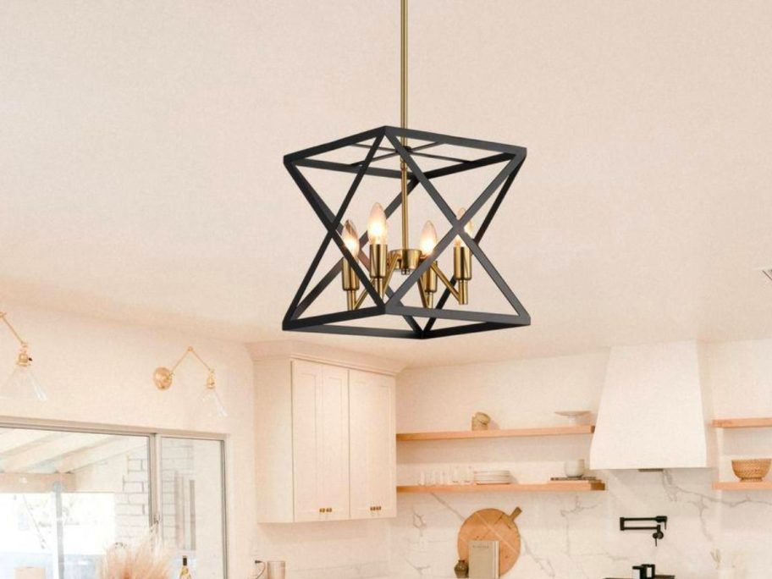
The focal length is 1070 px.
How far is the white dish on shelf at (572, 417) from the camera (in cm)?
754.7
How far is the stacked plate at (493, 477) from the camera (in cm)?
776.6
